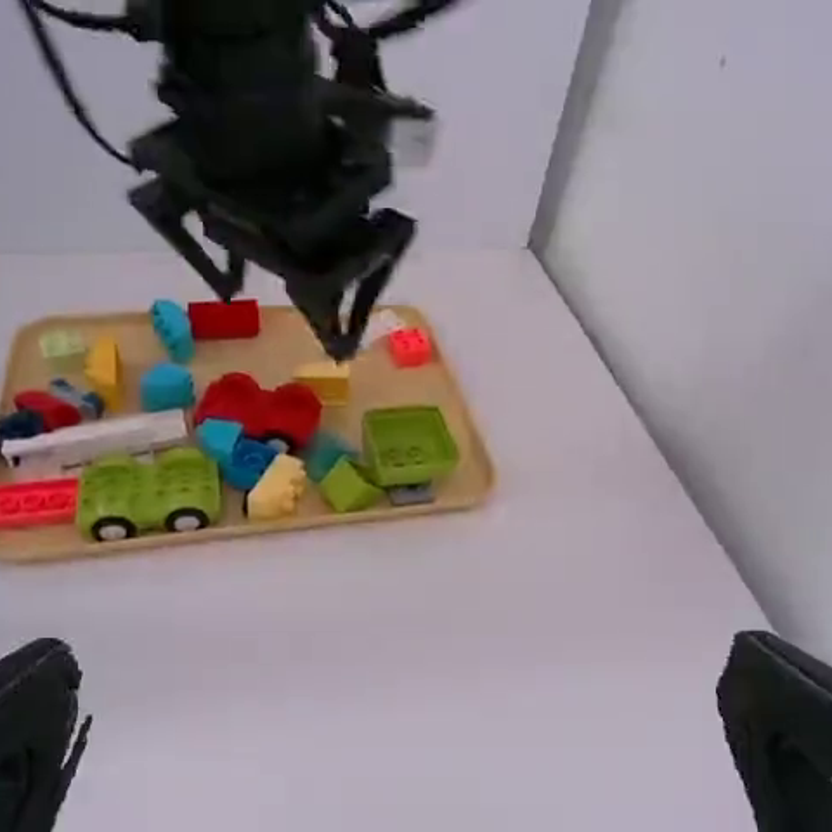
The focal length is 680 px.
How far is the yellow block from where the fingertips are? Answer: 402 mm.
